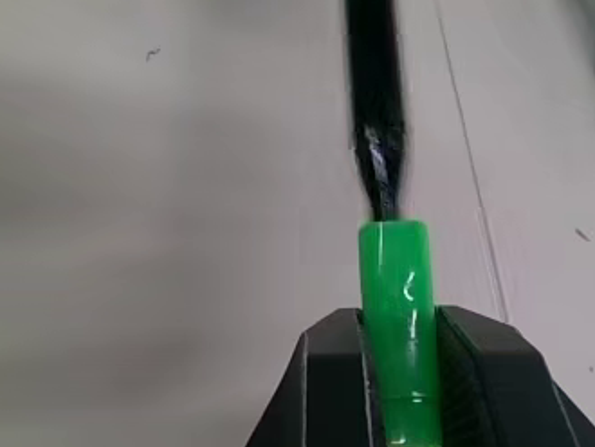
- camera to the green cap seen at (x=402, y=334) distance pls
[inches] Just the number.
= 3.8
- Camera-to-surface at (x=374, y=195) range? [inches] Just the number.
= 4.6
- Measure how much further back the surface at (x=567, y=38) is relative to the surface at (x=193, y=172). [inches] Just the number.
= 9.1
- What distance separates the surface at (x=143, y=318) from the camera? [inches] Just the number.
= 7.0
